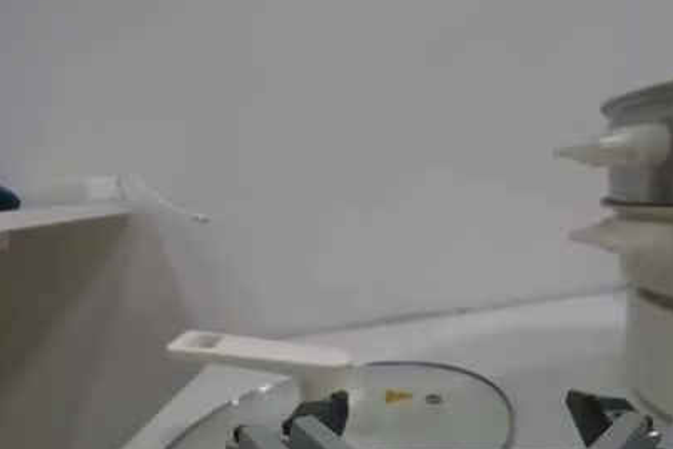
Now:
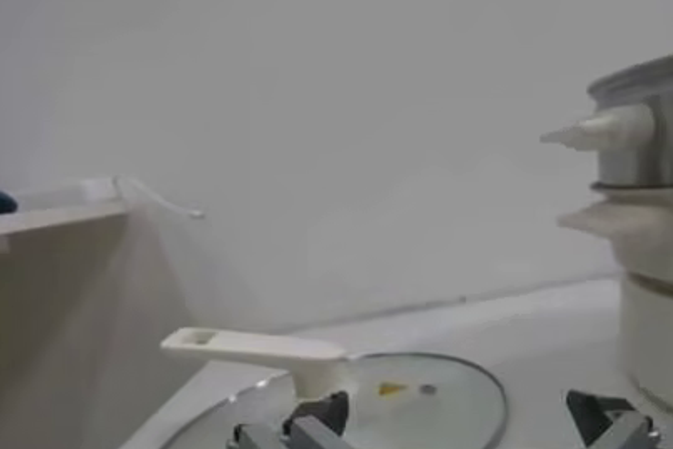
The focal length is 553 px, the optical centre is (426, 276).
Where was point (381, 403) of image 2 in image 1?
[387, 410]
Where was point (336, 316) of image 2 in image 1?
[336, 323]
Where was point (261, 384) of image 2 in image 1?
[264, 389]
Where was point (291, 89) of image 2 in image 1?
[298, 95]
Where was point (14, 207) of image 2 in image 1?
[16, 204]
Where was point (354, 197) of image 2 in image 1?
[358, 205]
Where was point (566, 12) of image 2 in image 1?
[573, 29]
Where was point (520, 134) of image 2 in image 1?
[524, 147]
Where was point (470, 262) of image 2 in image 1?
[471, 273]
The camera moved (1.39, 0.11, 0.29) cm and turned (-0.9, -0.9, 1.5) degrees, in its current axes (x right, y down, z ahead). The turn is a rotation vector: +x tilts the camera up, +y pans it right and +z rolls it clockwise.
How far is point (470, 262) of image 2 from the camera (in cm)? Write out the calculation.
Same point in image 1: (471, 273)
Lens distortion: small
Without the rotation = (471, 273) rotated by (0.9, 0.9, -1.5) degrees = (480, 263)
Shift in x = 480 - 470 = 10 px
Pixels from centre = 480 - 426 = 54 px
Depth = (focal length * move right - pixels from centre * move ahead) / shift = (553 * 1.39 - 54 * 0.29) / 10 = (768.67 - 15.66) / 10 = 753.01 / 10 = 75.3 cm
